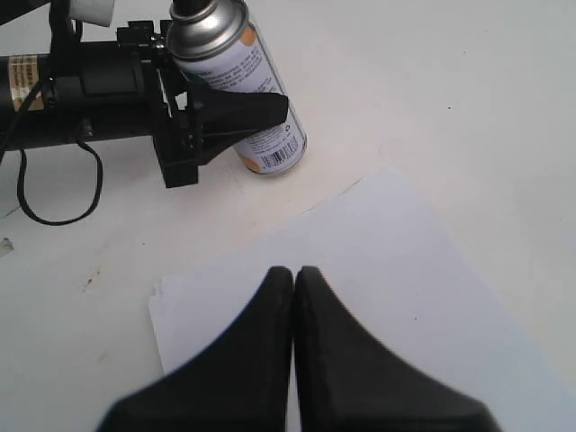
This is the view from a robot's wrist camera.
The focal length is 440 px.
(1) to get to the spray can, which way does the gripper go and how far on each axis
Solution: For the jaws to reach the spray can, they need to travel 4.1 cm left, 6.5 cm up and 17.7 cm forward.
